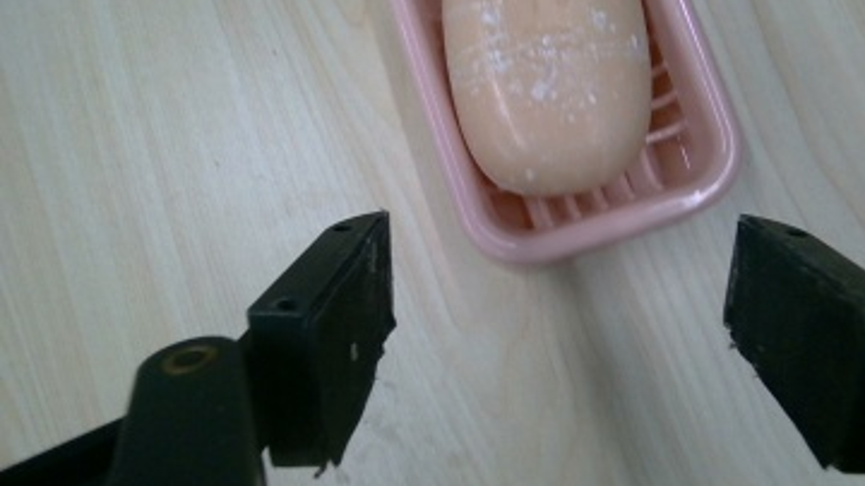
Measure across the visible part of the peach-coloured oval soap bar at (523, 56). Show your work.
Actual size ~ 5.6 cm
Edge pixels: (448, 56), (647, 56)
Size in the image = 647 - 448 = 199 px
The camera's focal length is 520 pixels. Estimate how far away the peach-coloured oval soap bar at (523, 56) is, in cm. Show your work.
Distance from the camera = focal length * actual size / size in the image = 520 * 5.6 / 199 = 14.6 cm
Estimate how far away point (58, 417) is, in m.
0.179
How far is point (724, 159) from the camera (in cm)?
14.9
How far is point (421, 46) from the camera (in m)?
0.157
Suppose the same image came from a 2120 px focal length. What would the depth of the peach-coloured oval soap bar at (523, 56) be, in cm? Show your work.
Distance from the camera = focal length * actual size / size in the image = 2120 * 5.6 / 199 = 59.7 cm
